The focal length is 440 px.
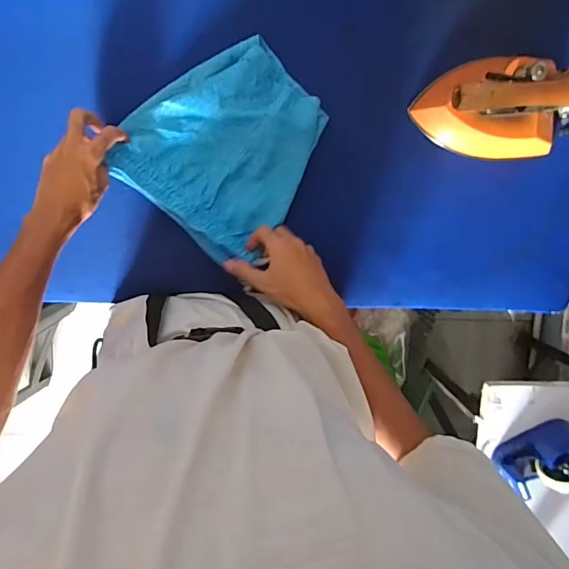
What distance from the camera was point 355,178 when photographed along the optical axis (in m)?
0.653

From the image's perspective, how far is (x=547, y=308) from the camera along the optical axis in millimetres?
686

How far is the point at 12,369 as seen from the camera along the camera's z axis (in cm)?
41.5

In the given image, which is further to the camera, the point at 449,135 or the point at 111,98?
the point at 449,135

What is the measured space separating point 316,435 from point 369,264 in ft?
1.376

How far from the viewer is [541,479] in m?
0.753

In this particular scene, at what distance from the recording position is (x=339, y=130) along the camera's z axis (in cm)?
63.8

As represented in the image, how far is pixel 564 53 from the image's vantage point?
2.014 feet

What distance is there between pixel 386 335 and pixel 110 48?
106.0 centimetres

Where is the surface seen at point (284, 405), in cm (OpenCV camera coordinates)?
(-0.1, 8.3, 31.3)

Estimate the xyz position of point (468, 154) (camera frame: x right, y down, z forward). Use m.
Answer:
(0.259, -0.185, 0.628)

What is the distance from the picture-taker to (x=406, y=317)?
1.322 metres

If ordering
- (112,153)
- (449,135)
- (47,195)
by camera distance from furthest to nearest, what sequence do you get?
(449,135)
(112,153)
(47,195)

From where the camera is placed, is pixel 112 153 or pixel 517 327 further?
pixel 517 327

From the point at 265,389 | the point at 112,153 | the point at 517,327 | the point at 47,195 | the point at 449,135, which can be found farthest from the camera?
the point at 517,327

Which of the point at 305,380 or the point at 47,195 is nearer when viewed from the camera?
the point at 305,380

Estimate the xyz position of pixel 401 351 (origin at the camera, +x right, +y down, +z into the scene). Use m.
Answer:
(0.335, 0.192, 1.302)

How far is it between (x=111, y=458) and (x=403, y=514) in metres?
0.171

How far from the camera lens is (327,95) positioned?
0.625 meters

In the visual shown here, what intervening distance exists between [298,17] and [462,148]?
290mm

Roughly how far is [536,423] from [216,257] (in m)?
0.637

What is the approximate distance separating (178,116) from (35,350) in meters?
1.071

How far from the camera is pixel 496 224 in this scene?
66.4 centimetres
